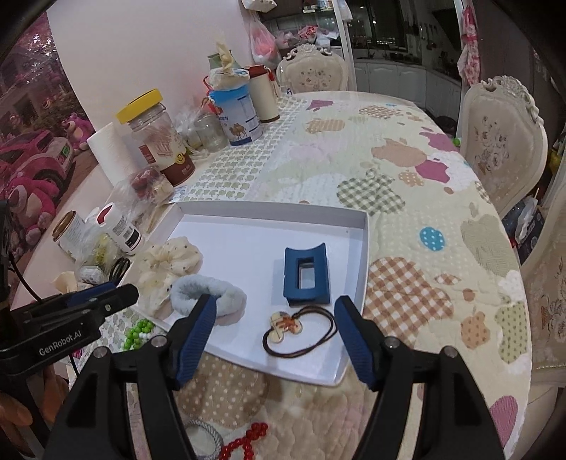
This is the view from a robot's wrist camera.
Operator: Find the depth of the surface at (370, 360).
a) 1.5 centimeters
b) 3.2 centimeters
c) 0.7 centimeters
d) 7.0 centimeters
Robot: d) 7.0 centimeters
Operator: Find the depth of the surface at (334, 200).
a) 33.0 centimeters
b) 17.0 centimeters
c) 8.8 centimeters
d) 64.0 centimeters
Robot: a) 33.0 centimeters
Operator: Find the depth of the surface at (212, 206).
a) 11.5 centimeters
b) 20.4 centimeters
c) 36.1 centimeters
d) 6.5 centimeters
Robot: c) 36.1 centimeters
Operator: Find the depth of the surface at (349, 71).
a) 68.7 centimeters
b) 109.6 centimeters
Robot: b) 109.6 centimeters
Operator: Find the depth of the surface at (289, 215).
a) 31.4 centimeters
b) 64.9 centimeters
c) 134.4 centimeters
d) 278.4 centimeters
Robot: a) 31.4 centimeters
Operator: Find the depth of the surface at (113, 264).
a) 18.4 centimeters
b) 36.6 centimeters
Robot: b) 36.6 centimeters
